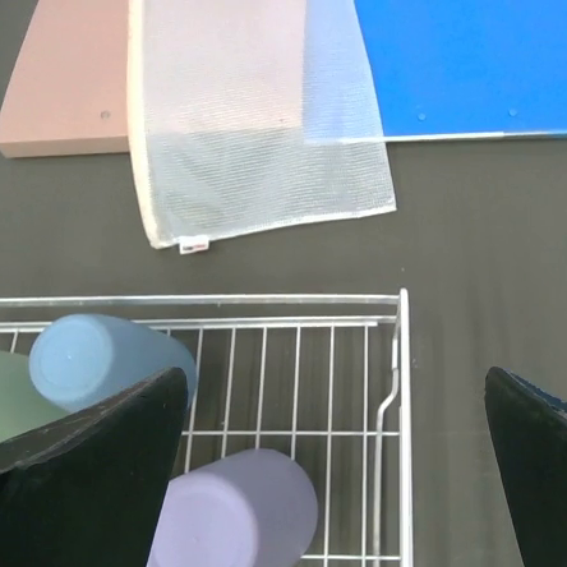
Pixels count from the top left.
[request] In what sideways direction, relative to this photo, does the light blue cup have to be moved to line up with the gripper?
[reply] Right
[request] To reach the light blue cup, which is stationary, would the dish rack @ column 303, row 373 move closer to the camera or farther from the camera?
[reply] Closer
[request] Which is it in the photo: is the light blue cup to the left or to the right of the dish rack @ column 303, row 373?
[reply] Left
